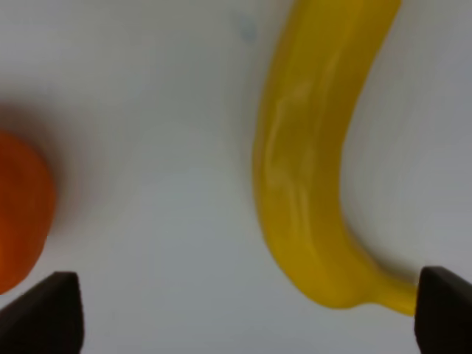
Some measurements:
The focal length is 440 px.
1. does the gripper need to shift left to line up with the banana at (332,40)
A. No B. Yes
A. No
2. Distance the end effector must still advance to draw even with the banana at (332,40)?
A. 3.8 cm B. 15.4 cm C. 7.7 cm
C. 7.7 cm
